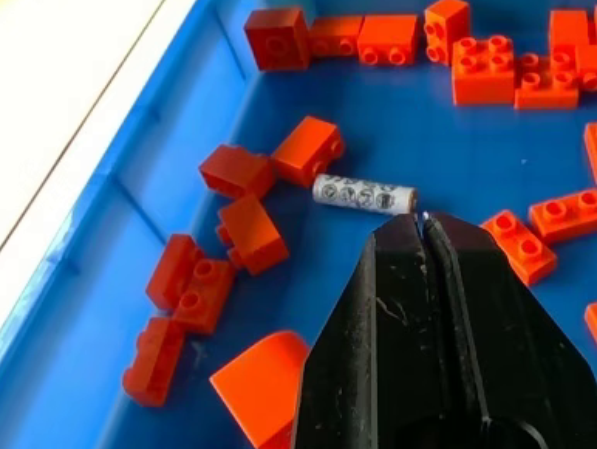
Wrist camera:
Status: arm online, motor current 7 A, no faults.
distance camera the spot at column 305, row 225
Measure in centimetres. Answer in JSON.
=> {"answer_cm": 27.3}
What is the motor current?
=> 7 A.
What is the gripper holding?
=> Nothing.
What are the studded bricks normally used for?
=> They are toys that snap together to build things.
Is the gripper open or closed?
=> The gripper is closed, with its black fingers together.
